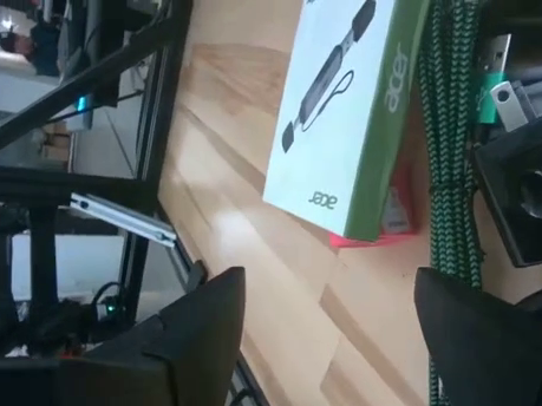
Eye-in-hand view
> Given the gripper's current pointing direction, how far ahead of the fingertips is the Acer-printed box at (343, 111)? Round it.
About 6 centimeters, forward only.
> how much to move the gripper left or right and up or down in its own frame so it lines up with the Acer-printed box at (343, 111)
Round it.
You'd move 1 centimeter to the right and 4 centimeters up.
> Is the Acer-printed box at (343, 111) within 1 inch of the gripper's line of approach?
no
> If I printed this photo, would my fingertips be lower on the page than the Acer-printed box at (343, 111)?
Yes.
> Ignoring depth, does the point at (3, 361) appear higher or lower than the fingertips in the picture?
The point at (3, 361) is lower in the picture.
